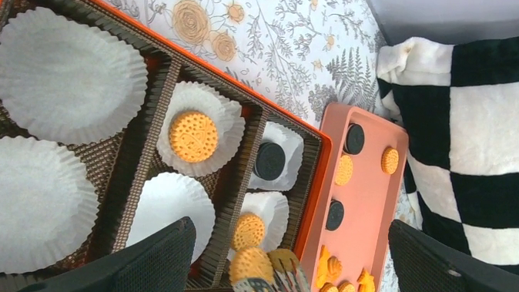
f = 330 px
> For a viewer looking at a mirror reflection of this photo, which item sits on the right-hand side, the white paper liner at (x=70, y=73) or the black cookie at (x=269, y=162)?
the white paper liner
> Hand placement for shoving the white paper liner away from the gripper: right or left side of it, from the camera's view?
right
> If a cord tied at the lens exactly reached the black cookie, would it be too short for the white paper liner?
no
